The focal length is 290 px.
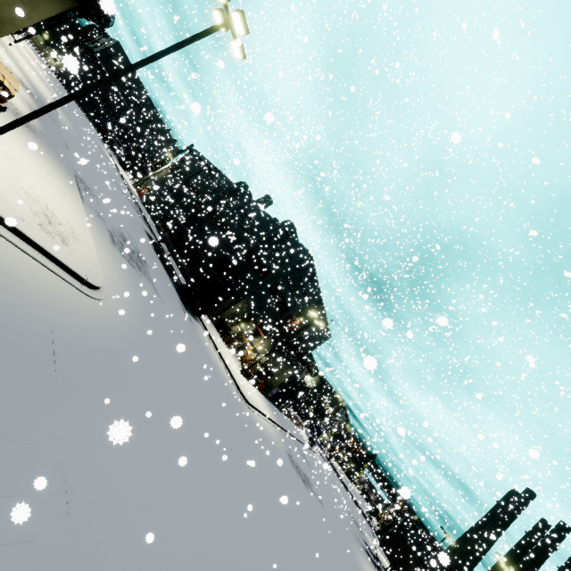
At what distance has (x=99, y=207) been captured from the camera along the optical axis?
65.0ft

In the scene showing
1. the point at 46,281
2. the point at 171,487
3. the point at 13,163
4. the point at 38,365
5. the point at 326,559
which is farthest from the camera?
the point at 326,559

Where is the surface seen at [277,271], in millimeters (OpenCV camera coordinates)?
(-944, -1721, 35531)

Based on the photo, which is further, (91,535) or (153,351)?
(153,351)

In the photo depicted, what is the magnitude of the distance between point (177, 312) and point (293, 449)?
20.6m

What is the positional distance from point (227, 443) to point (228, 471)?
6.18 feet

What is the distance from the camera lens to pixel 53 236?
9.58 metres

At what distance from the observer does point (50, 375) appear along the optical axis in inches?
233

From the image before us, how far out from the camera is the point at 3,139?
10.9 metres

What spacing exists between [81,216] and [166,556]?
14069 millimetres

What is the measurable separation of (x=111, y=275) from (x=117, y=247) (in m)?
4.93

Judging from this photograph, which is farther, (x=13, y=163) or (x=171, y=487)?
(x=13, y=163)

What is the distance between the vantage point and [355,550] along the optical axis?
86.6ft

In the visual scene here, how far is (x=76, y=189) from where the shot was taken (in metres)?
15.9

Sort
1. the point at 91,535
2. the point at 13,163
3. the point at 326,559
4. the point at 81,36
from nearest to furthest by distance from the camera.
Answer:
the point at 91,535, the point at 13,163, the point at 326,559, the point at 81,36

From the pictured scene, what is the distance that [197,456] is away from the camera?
9633mm

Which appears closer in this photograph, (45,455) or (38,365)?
(45,455)

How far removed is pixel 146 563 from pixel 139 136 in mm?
89719

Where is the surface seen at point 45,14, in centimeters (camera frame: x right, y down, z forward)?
(-1090, -1227, 1294)

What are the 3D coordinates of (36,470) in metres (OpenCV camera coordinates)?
(-3.87, 2.87, 4.43)

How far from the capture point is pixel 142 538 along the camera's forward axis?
214 inches

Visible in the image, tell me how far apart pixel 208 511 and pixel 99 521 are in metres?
4.14

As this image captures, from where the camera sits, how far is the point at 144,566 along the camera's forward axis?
5.11 meters
